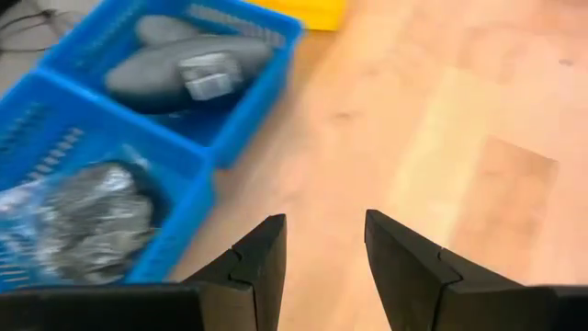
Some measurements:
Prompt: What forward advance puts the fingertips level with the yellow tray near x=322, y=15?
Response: 18.3 centimeters.

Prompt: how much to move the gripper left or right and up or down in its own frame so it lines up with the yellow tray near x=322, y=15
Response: 1.1 centimeters to the right, 9.2 centimeters up.

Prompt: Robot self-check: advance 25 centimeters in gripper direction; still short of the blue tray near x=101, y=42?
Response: No.

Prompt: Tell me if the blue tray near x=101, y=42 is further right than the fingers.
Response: No.

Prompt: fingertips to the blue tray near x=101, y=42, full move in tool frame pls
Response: 15.9 centimeters to the left, 6.9 centimeters up, 14.6 centimeters forward.

